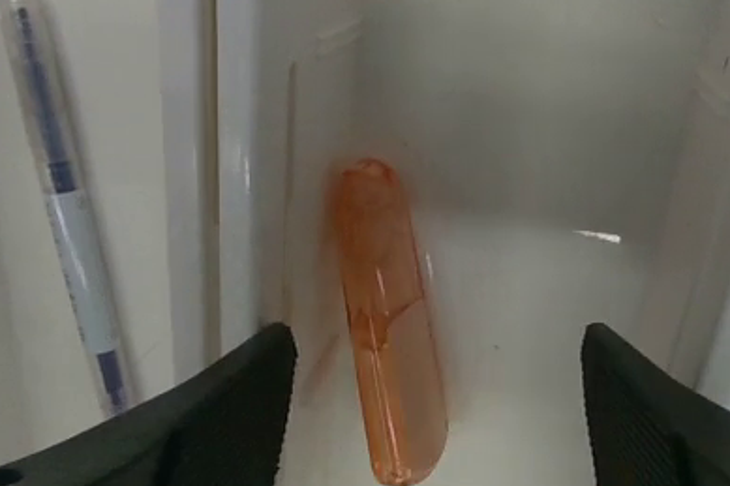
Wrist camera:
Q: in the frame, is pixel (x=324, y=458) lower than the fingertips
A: yes
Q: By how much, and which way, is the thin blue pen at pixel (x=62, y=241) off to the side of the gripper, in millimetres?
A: left by 106 millimetres
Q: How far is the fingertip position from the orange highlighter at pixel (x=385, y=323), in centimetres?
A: 3.6 centimetres
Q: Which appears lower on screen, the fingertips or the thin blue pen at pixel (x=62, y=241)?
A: the fingertips
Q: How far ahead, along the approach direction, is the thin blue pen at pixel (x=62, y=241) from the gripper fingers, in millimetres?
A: 58 millimetres
